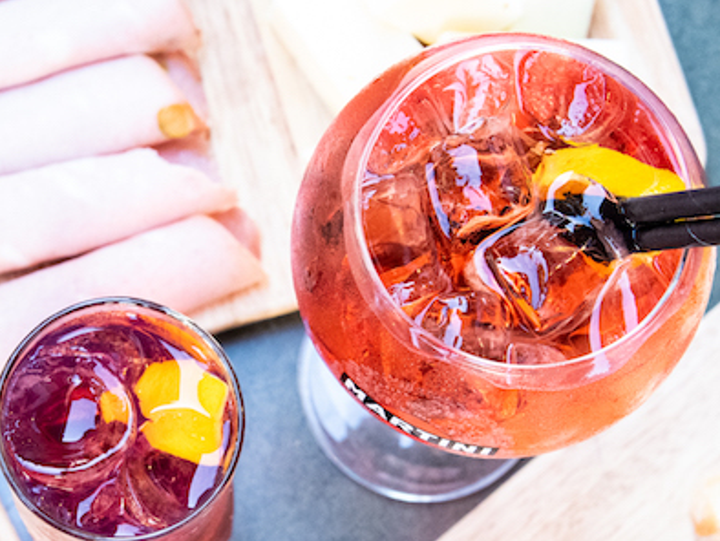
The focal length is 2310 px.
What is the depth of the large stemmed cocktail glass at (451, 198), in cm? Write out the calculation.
Edges: (472, 38), (472, 493)
True span ≈ 13.3 cm
Apparent span = 493 - 38 = 455 px
Depth = focal length × true span / apparent span = 2310 × 13.3 / 455 = 67.5 cm
